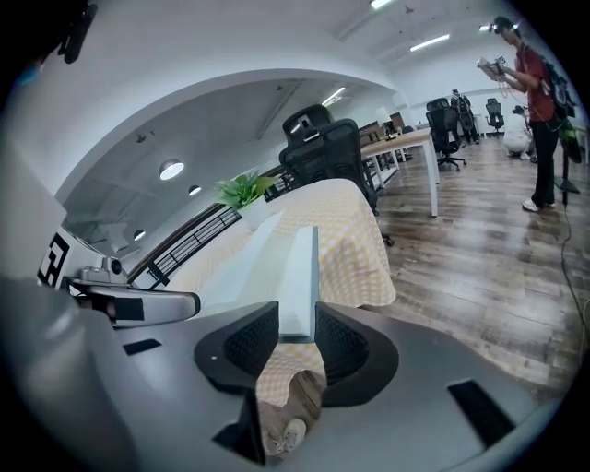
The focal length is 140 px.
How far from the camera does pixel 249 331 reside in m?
0.068

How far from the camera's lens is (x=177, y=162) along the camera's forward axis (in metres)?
1.909

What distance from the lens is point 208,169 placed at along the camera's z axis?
171.95 inches

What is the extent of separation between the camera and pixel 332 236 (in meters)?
0.221

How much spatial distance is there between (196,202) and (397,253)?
5.920m

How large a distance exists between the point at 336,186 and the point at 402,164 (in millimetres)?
3620

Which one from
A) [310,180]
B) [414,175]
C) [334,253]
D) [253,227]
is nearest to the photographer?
[334,253]

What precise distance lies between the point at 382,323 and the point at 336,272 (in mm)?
143

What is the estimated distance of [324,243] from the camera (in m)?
0.214

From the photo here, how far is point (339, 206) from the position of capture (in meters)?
0.313

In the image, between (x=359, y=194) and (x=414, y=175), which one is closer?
(x=359, y=194)

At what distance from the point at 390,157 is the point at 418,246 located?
9.405ft

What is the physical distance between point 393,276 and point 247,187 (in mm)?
1029

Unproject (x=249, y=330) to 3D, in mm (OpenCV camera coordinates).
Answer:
(-25, 55, 69)

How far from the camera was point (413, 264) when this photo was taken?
2.612 feet

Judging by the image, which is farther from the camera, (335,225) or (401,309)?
(401,309)

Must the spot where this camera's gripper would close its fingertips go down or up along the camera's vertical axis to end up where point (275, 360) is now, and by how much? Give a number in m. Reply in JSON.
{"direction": "down", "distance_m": 0.123}

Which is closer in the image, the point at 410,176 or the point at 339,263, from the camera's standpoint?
the point at 339,263

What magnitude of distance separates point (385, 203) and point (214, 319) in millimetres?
2135

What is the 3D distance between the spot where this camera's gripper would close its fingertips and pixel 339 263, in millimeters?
127

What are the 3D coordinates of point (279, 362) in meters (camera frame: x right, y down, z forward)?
(-0.019, 0.181, 0.155)

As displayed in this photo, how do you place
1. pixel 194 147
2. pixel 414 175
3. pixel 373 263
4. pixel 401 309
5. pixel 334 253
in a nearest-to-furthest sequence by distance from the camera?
pixel 334 253, pixel 373 263, pixel 401 309, pixel 414 175, pixel 194 147

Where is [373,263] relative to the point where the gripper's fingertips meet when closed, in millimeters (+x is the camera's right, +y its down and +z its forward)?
(158, 1, 130)

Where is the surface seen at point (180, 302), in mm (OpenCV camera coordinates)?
(-102, 62, 98)

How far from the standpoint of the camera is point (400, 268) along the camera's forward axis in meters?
0.835

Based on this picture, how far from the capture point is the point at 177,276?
585 mm

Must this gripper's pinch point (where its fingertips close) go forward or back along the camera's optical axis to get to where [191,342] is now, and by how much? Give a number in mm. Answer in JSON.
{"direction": "back", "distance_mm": 64}
